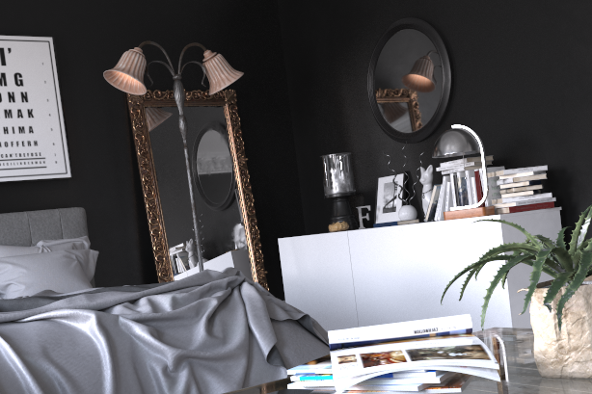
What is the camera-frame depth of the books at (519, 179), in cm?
539.6
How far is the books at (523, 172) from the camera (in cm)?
539.0
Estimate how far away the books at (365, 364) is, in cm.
185.1
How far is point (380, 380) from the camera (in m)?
1.821
